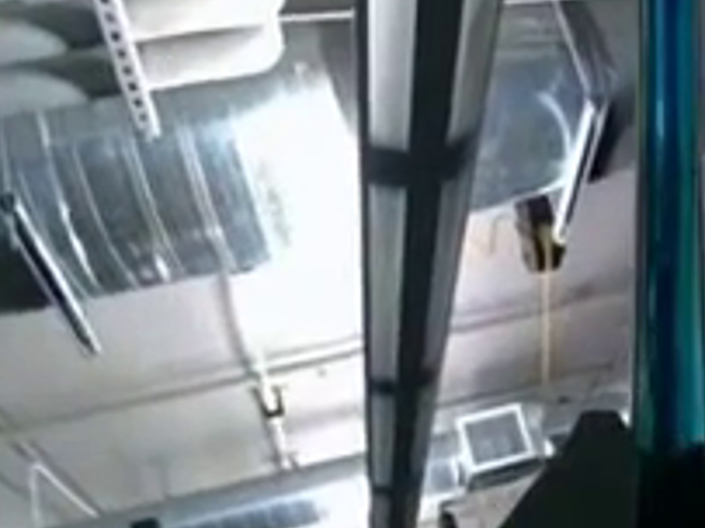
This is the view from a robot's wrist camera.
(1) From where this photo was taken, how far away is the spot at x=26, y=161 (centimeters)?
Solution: 250.7 centimeters.
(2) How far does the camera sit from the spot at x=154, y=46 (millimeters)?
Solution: 2449 millimeters.
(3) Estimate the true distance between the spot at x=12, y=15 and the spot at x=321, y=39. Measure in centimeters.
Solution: 61.3 centimeters.
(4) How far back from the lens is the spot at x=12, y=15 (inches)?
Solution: 92.1 inches.
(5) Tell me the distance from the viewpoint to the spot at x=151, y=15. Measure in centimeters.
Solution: 238.4 centimeters.
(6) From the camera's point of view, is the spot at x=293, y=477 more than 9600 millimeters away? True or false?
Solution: False.
